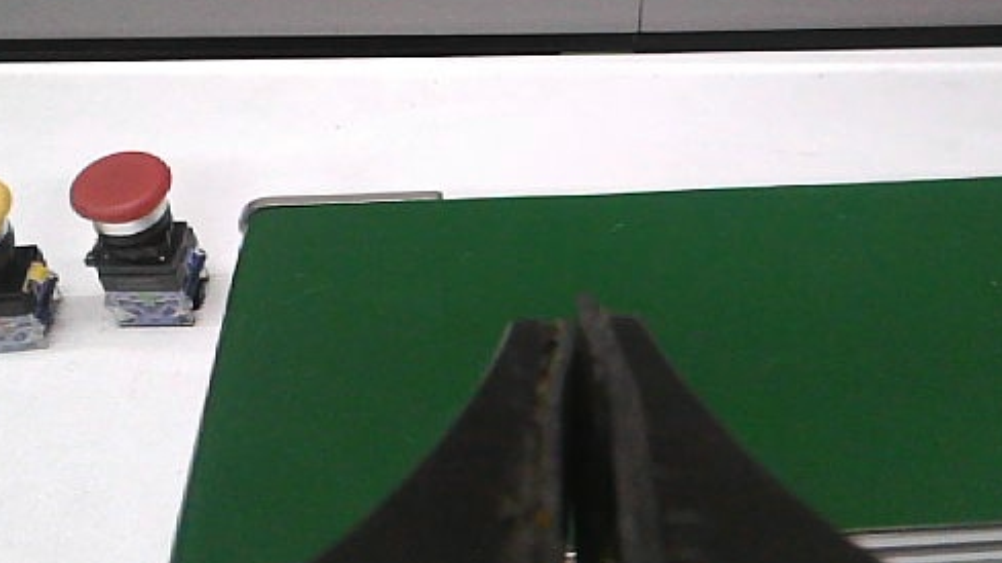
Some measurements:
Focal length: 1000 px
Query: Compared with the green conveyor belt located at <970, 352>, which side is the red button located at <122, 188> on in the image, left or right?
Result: left
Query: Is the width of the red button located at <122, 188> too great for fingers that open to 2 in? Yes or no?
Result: no
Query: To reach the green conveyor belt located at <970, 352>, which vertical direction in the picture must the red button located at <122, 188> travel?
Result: down
